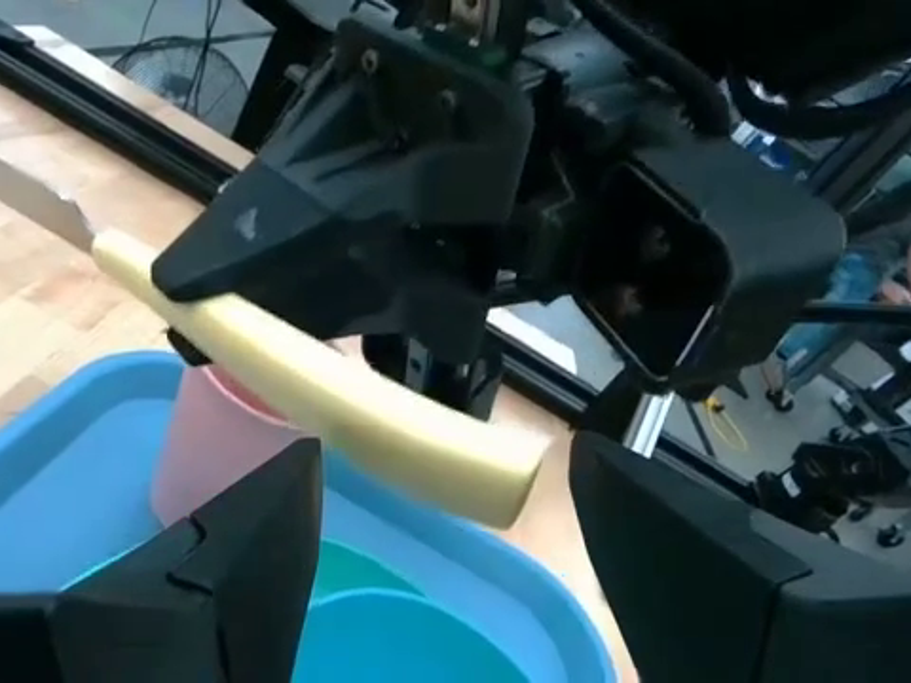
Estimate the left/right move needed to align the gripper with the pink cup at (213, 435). Left by 3 in
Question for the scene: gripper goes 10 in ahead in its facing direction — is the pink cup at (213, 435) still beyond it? No
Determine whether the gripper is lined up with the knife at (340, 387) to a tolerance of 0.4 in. No
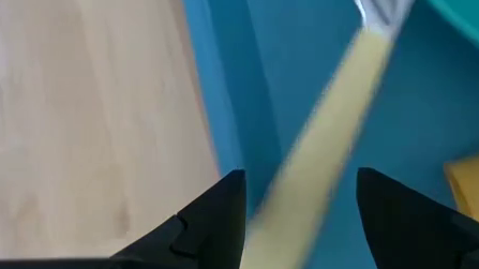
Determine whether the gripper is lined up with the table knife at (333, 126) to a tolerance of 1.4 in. Yes
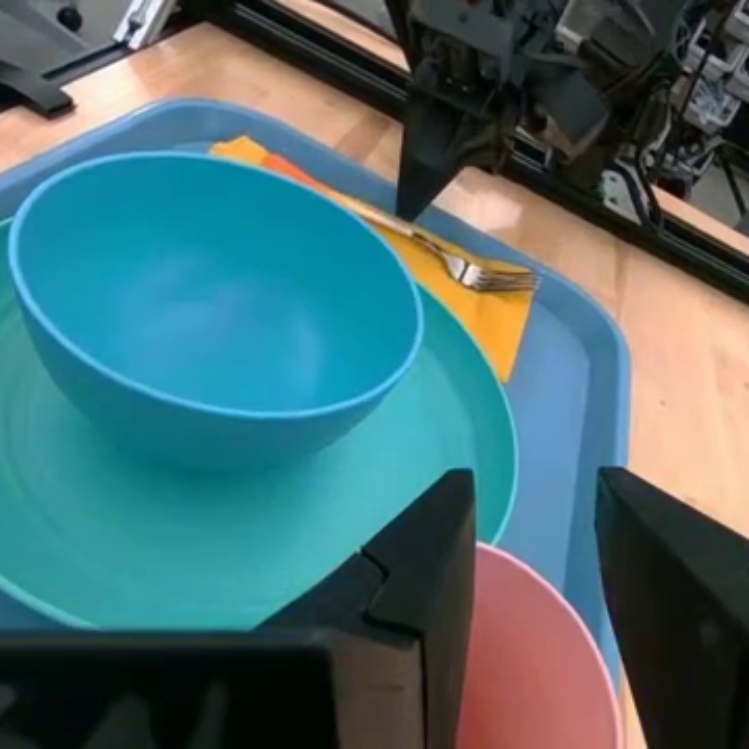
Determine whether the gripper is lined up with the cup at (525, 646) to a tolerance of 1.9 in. No
